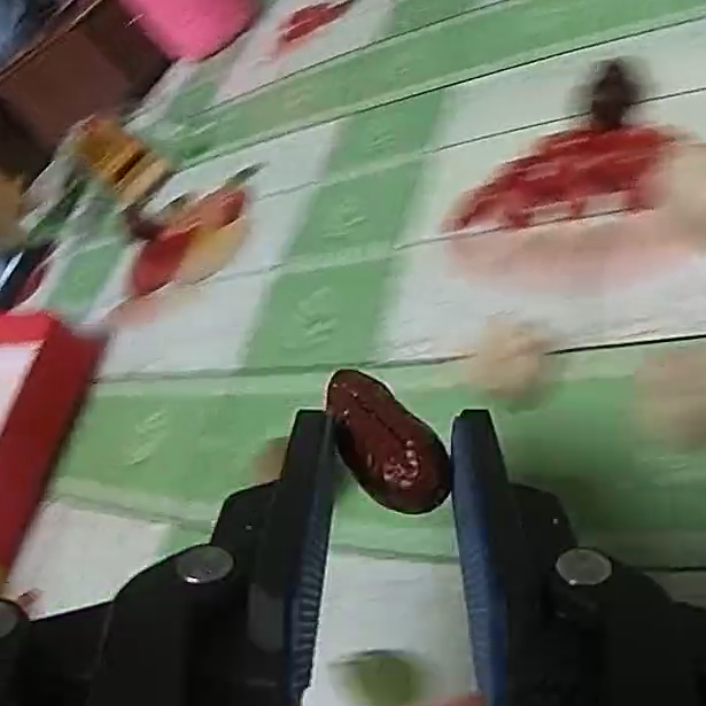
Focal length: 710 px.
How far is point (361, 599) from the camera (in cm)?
16.0
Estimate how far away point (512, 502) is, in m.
0.097
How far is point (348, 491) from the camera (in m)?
0.186
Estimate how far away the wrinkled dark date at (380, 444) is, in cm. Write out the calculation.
Actual size ≈ 1.6 cm
Edges: (352, 475), (411, 413)
Size in the image = √((411 − 352)² + (475 − 413)²) = 86 px
Distance = focal length × actual size / size in the image = 710 × 1.6 / 86 = 13.2 cm
